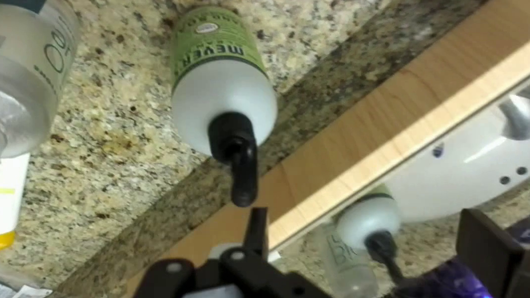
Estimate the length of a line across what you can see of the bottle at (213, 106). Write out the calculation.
Actual span ≈ 6.6 cm
Edges: (172, 107), (276, 105)
Span in pixels = √((276 - 172)² + (107 - 105)²) = 104 px
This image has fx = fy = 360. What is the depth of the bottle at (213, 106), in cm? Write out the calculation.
Depth = focal length · actual span / span in pixels = 360 · 6.6 / 104 = 22.8 cm
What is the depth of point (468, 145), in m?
0.508
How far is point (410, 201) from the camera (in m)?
0.578
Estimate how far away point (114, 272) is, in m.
0.415
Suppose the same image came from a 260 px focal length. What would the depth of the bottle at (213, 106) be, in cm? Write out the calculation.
Depth = focal length · actual span / span in pixels = 260 · 6.6 / 104 = 16.5 cm
